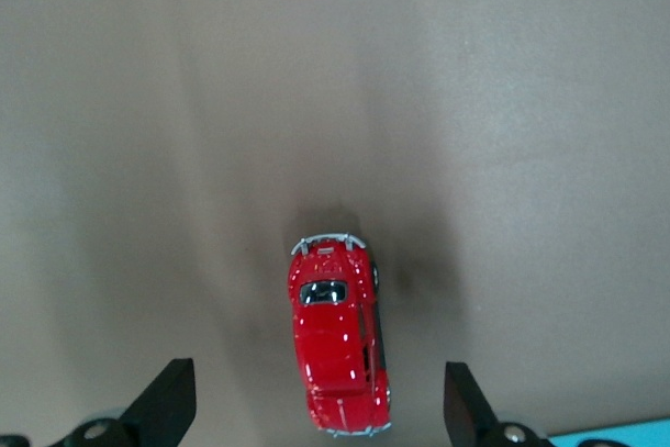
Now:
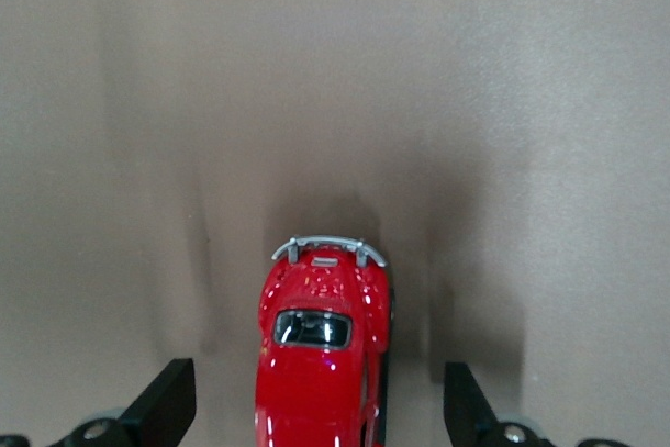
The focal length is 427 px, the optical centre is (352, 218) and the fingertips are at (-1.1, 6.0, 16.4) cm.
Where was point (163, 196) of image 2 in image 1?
[210, 222]
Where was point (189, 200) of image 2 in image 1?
[229, 224]
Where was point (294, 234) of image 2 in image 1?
[303, 235]
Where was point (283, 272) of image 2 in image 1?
[300, 262]
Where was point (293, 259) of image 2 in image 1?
[305, 252]
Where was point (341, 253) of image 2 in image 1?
[335, 243]
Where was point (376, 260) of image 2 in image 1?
[358, 244]
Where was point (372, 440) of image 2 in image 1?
[375, 363]
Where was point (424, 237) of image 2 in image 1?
[389, 224]
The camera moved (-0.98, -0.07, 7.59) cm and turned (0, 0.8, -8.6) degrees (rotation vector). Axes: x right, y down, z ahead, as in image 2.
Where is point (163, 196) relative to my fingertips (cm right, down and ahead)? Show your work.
Same point in image 1: (210, 222)
Lens distortion: small
With the camera's turn undone = (210, 222) rotated by (0, -0.8, 8.6) degrees = (204, 200)
Parallax in x = 204 - 163 = 41 px
Pixels from centre = 204 - 352 = -148 px
Depth = (focal length * move right - pixels from centre * move ahead) / parallax = (427 * (-0.98) - (-148) * 7.59) / 41 = (-418.46 - (-1123.32)) / 41 = 704.86 / 41 = 17.2 cm
Right of the camera = (x - centre x) * depth / focal length = (163 - 352) * 17.2 / 427 = -7.6 cm
Down from the camera = (y - centre y) * depth / focal length = (196 - 218) * 17.2 / 427 = -0.9 cm
Offset = (right, down, depth) - fingertips = (-7.6, -0.9, 17.2) - (-1.1, 6.0, 16.4) = (-6.5, -6.9, 0.8) cm
Would closing now pinch that exact spot? no
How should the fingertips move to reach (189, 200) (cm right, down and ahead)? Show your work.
Same point in image 1: (229, 224)
Lens distortion: small
With the camera's turn undone = (229, 224) rotated by (0, -0.8, 8.6) degrees = (223, 205)
Parallax in x = 223 - 189 = 34 px
Pixels from centre = 223 - 352 = -129 px
Depth = (focal length * move right - pixels from centre * move ahead) / parallax = (427 * (-0.98) - (-129) * 7.59) / 34 = (-418.46 - (-979.11)) / 34 = 560.65 / 34 = 16.5 cm
Right of the camera = (x - centre x) * depth / focal length = (189 - 352) * 16.5 / 427 = -6.3 cm
Down from the camera = (y - centre y) * depth / focal length = (200 - 218) * 16.5 / 427 = -0.7 cm
Offset = (right, down, depth) - fingertips = (-6.3, -0.7, 16.5) - (-1.1, 6.0, 16.4) = (-5.2, -6.7, 0.1) cm
Would closing now pinch that exact spot? no
